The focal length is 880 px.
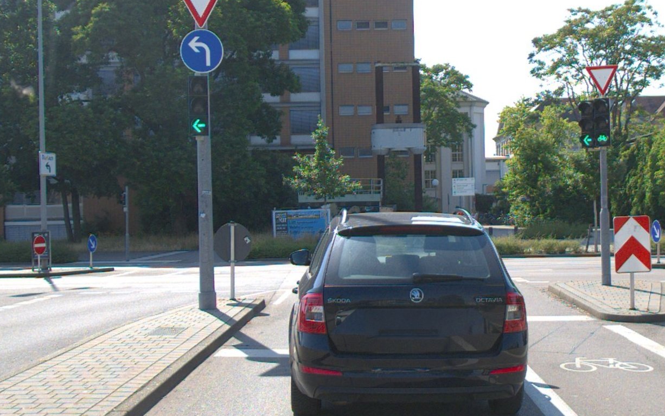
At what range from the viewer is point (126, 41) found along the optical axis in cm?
5098

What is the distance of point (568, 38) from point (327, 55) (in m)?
21.7

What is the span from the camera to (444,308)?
5498mm

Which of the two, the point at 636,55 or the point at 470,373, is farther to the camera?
the point at 636,55

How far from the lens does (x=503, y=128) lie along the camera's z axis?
76528mm

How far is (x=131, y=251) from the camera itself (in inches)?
1972

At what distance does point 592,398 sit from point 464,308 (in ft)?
7.07

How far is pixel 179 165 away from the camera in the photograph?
163ft

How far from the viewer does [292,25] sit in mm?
55099

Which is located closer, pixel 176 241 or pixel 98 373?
pixel 98 373

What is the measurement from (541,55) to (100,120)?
34.6 metres

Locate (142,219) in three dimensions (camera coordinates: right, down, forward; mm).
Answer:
(-13432, 789, 63305)

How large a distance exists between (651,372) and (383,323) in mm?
3821

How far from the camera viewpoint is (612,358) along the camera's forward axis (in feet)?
28.7

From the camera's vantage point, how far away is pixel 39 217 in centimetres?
6648

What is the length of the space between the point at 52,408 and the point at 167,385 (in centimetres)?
107

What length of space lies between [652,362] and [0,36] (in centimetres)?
4758

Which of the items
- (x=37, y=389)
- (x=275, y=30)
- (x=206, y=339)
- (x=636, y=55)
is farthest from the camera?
(x=636, y=55)

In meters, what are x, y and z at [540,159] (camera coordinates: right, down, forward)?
(17.88, -3.96, 74.36)

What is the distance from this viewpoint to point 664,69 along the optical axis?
66.4 metres

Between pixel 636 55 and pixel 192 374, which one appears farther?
pixel 636 55

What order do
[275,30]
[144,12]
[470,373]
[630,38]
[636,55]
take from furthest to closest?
1. [630,38]
2. [636,55]
3. [275,30]
4. [144,12]
5. [470,373]

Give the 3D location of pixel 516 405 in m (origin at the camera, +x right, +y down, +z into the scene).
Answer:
(1.27, 1.31, 6.01)
